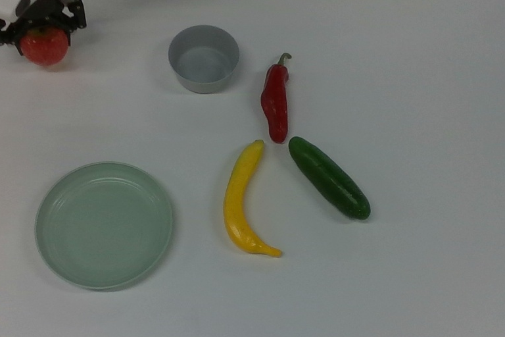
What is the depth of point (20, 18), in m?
0.883
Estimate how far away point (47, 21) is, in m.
0.899
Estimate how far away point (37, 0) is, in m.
0.825
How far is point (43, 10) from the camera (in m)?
0.848
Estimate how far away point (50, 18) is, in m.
0.892
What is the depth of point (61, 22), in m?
0.920
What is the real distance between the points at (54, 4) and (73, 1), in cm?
4.9
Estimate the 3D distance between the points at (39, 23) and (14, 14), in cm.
13.7
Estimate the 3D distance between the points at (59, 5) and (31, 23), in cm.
5.0
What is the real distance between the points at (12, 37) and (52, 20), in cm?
7.5
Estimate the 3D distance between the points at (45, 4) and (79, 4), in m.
0.072
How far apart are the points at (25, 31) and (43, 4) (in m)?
0.085
